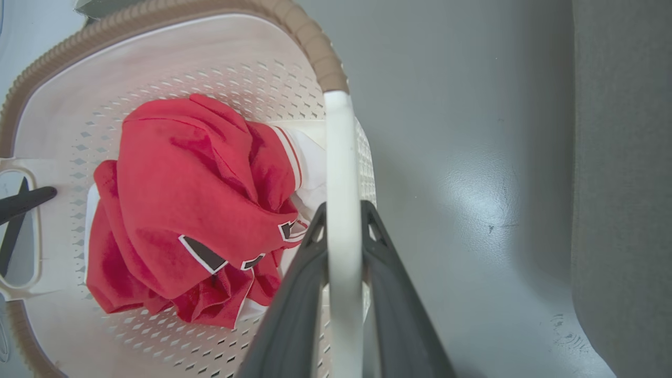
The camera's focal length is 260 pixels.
How far is the spot at pixel (615, 50) from where the picture was taken?
16.3 centimeters.
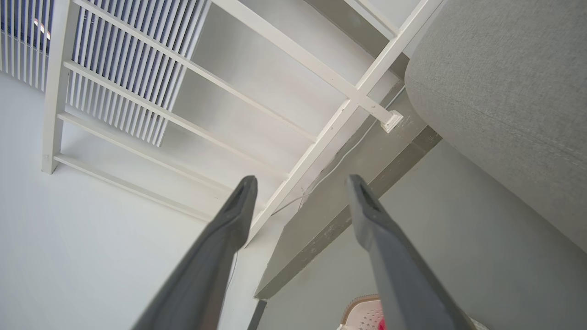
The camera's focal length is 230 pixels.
How far is the spot at pixel (362, 198) from where the picture was taken?
9.3 centimeters.
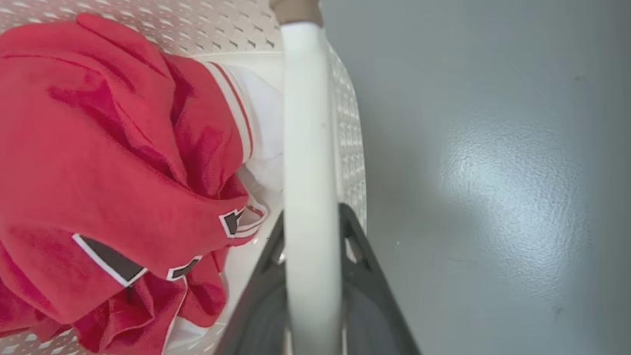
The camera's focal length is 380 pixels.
How far is the spot at pixel (599, 340) from where the picture was taken?
25.3 centimeters.
